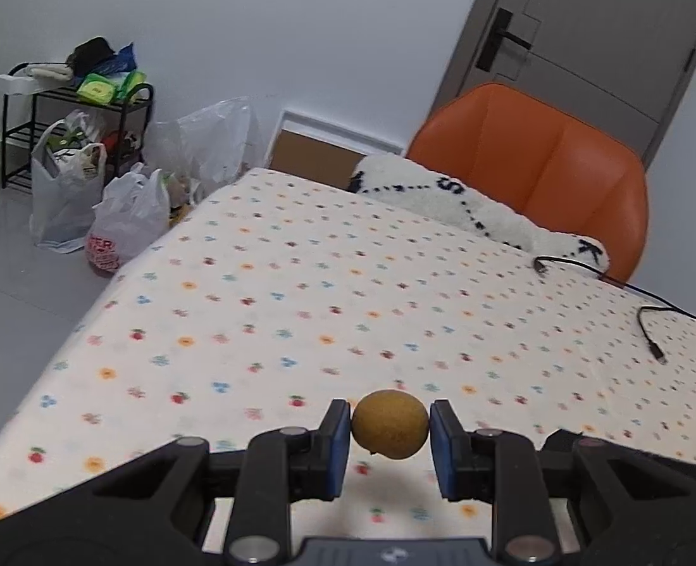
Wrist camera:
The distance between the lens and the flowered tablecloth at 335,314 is 11 inches.
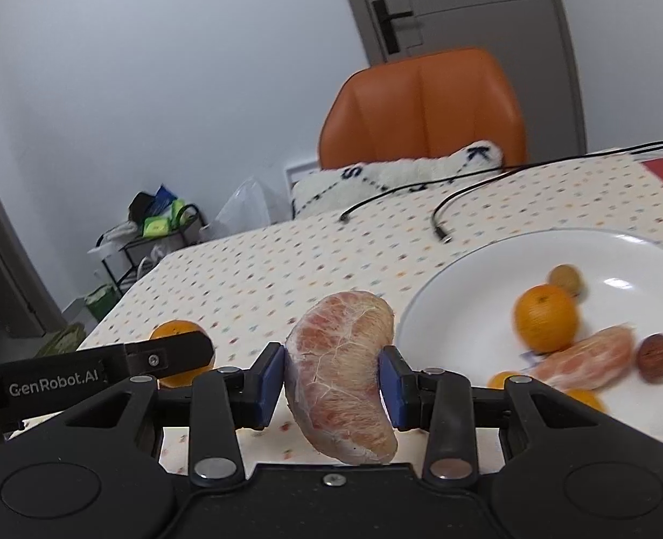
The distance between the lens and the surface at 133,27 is 58 inches.
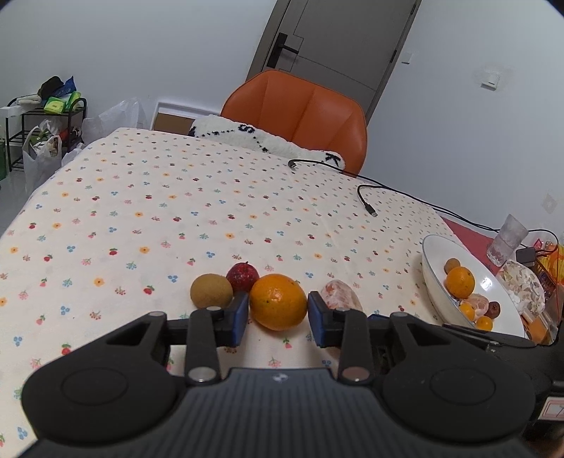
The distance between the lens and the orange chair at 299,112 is 32 inches.
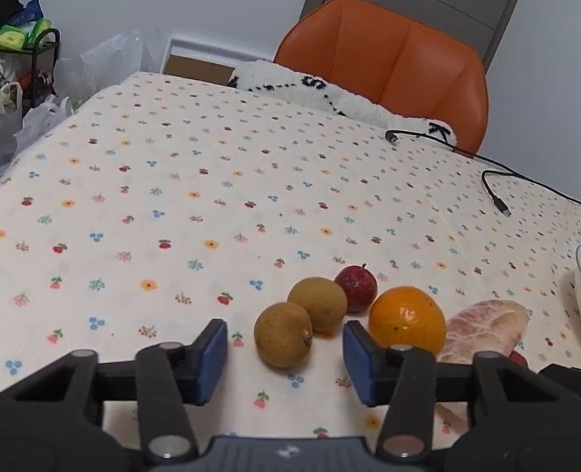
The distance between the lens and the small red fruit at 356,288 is 8 inches.
